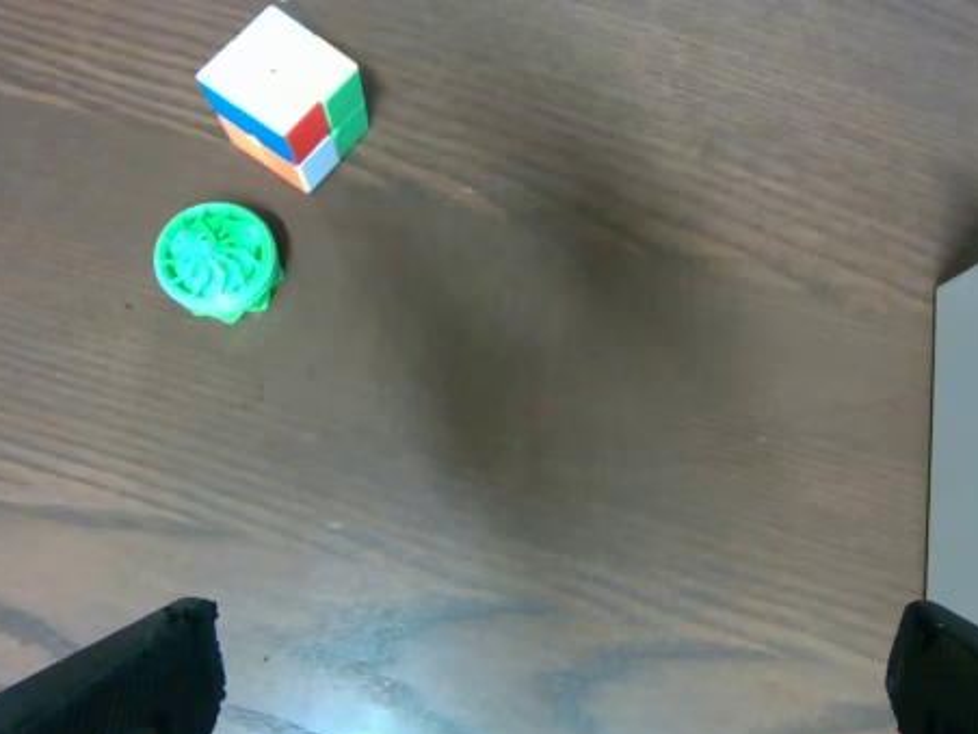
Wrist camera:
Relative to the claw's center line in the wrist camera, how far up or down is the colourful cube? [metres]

Up 0.058 metres.

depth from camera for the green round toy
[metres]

Approximately 0.312 metres.

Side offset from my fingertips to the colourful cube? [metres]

Left 0.117 metres.

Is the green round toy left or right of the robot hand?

Left.

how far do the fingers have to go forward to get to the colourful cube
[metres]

Approximately 0.263 metres.

